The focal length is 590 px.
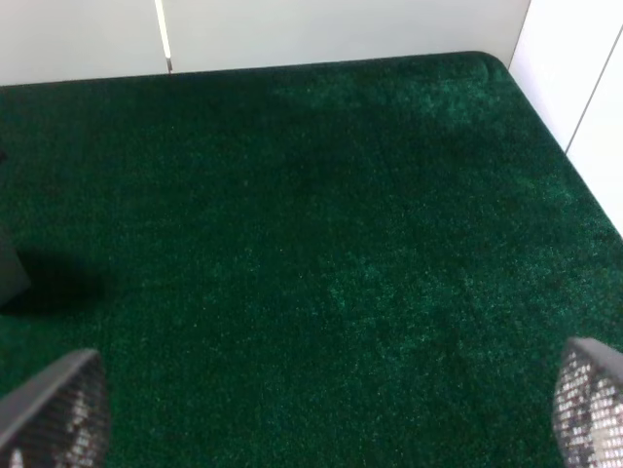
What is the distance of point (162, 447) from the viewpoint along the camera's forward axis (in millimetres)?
378

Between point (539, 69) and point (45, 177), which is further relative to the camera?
point (539, 69)

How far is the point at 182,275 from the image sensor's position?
0.47m

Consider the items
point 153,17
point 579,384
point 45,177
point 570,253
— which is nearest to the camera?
point 579,384

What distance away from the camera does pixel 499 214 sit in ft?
1.71

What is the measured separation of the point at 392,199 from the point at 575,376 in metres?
0.43

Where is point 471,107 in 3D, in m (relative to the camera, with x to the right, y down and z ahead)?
(0.165, -0.132, 0.622)

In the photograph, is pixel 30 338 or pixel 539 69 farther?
pixel 539 69

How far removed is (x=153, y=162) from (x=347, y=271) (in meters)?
0.22

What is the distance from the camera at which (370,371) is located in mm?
416

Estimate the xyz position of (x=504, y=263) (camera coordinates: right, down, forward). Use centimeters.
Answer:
(15.5, 2.4, 48.4)

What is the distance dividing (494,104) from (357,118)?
0.486ft

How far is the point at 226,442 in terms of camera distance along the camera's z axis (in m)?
0.38

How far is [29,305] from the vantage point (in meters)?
0.45

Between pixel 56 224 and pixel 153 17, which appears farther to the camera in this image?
pixel 153 17

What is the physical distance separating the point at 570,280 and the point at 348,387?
204 millimetres

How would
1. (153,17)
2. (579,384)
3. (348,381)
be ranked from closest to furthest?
(579,384), (348,381), (153,17)

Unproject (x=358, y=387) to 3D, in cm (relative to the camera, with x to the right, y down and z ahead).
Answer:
(3.1, 10.5, 40.8)

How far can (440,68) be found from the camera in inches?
26.28

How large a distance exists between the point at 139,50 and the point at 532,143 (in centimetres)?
42.1

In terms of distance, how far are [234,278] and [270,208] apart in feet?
0.27

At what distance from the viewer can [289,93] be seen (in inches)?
24.85

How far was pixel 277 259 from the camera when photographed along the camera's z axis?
48.1 centimetres
